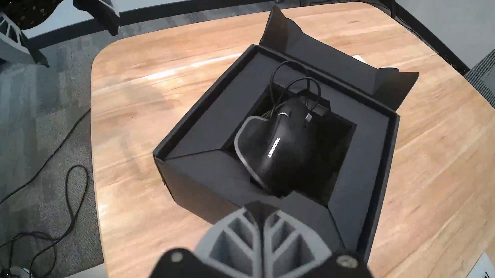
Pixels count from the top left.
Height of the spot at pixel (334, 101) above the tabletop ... 15 cm.
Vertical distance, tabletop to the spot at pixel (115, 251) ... 0 cm.
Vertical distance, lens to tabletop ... 37 cm.
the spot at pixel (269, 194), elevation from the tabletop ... 15 cm.
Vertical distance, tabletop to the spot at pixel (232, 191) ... 15 cm.
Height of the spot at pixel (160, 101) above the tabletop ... 0 cm.
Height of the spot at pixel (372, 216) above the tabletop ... 15 cm.
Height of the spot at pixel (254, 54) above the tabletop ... 15 cm.
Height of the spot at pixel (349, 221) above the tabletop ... 15 cm.
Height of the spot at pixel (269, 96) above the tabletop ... 15 cm.
